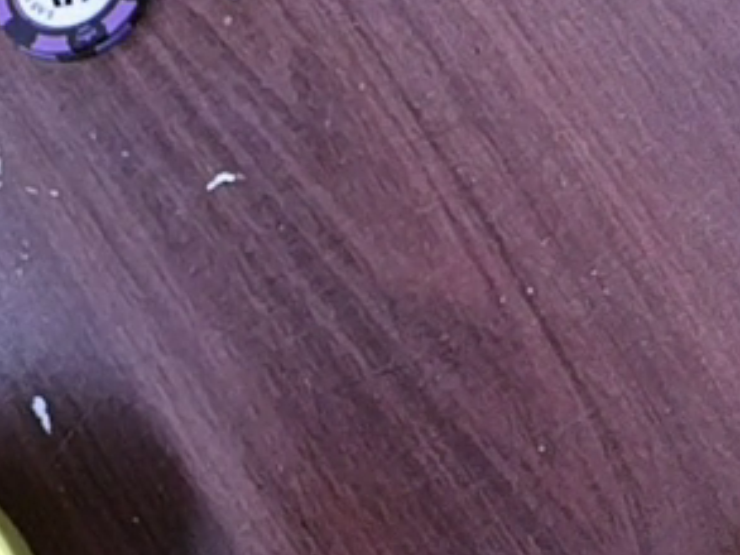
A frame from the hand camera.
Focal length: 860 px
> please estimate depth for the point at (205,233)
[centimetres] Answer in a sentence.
The point at (205,233) is at a depth of 19.5 centimetres.
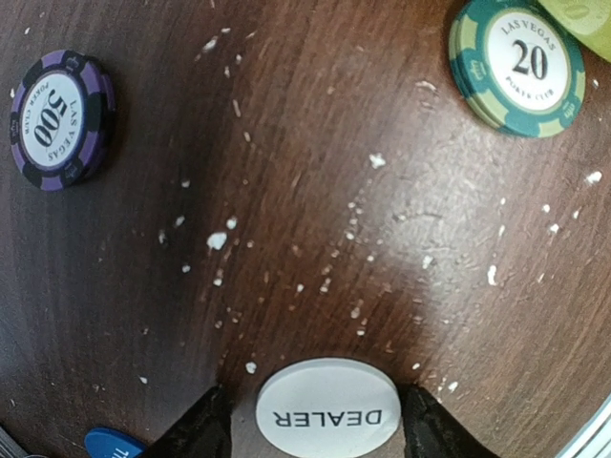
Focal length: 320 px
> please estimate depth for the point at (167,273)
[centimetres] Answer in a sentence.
The point at (167,273) is at a depth of 8.3 centimetres.
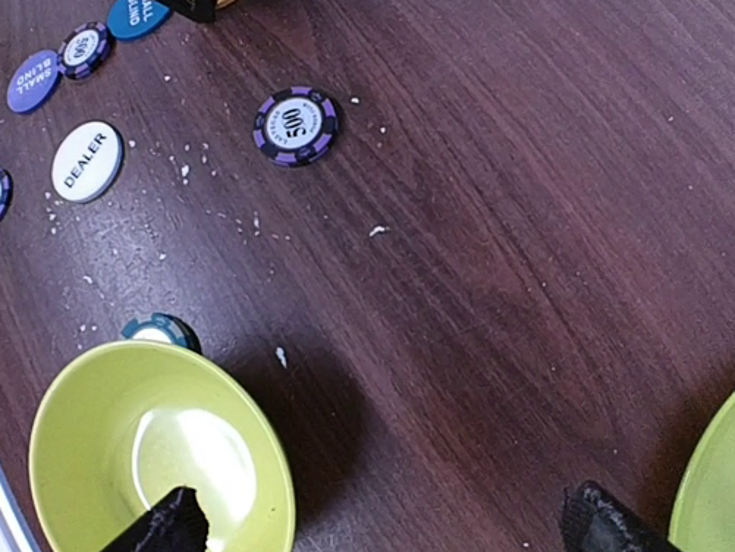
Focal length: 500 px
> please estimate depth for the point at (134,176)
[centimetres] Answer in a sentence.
The point at (134,176) is at a depth of 23.6 centimetres.
